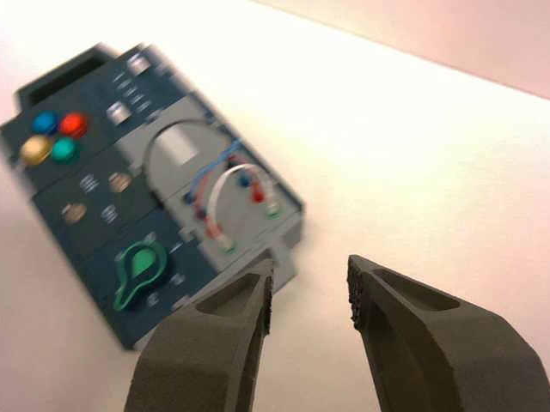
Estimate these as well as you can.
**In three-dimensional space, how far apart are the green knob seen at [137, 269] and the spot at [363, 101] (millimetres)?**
approximately 378 mm

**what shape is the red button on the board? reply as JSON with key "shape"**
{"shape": "round"}

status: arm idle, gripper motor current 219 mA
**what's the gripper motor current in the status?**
219 mA

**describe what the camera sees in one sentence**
A dark grey board with colored buttons, looped wires and a green loop-shaped piece sits on a pale surface, with two dark gripper fingers in the foreground.

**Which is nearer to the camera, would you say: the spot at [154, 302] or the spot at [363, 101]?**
the spot at [154, 302]

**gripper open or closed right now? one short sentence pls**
The gripper is open.

